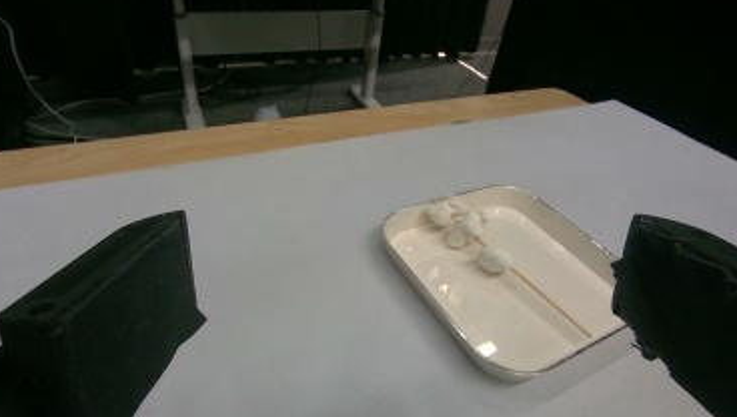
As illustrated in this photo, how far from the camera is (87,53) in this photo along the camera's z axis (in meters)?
1.468

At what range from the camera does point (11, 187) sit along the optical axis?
32.8cm

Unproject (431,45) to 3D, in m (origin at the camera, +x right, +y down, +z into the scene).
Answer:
(0.359, -0.933, 2.496)

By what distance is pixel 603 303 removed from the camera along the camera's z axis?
0.304 m

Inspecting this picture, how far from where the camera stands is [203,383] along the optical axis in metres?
0.225

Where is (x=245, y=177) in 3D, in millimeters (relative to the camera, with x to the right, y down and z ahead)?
(-107, -27, 375)

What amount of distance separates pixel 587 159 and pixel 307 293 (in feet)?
1.165

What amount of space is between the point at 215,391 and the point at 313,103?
175.8 cm

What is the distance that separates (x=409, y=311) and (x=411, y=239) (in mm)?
69

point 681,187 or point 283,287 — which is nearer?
point 283,287

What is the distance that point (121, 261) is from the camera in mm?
67

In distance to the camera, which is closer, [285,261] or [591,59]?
[285,261]

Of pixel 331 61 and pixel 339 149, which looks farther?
pixel 331 61

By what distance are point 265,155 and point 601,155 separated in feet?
1.199

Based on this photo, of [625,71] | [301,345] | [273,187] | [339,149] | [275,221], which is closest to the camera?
[301,345]

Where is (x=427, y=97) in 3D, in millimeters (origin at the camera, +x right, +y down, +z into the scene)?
(281, -530, 2085)

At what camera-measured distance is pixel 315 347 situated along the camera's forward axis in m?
0.251

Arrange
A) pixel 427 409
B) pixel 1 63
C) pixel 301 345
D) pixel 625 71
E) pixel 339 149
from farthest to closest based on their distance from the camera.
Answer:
pixel 1 63
pixel 625 71
pixel 339 149
pixel 301 345
pixel 427 409

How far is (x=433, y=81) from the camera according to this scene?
227.0cm

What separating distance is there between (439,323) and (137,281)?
0.230 meters

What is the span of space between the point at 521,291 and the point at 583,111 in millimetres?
381

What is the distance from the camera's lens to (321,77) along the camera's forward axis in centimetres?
212.5

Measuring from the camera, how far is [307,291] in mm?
283
